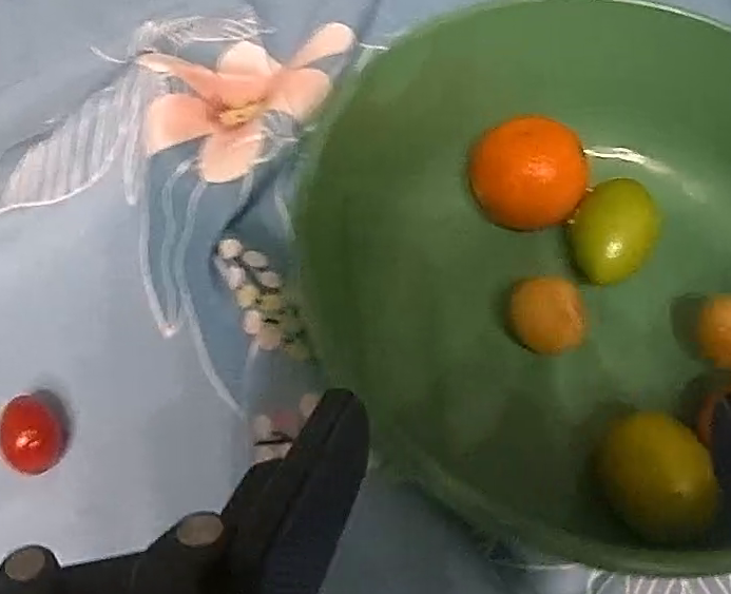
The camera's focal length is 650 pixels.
Point x=388, y=72 is at a depth of 20.3 cm.
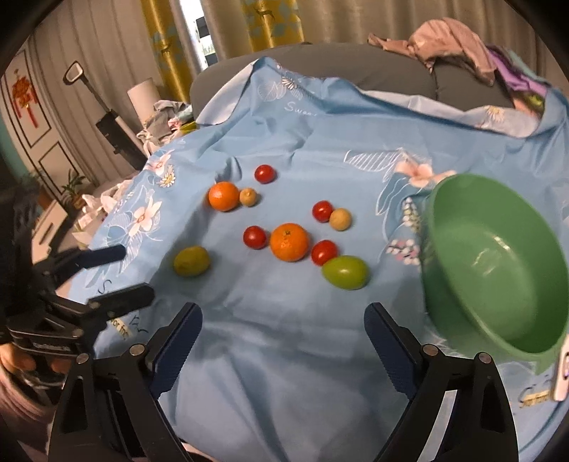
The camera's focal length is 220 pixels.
Point x=405, y=297 is at a depth of 16.3 cm.
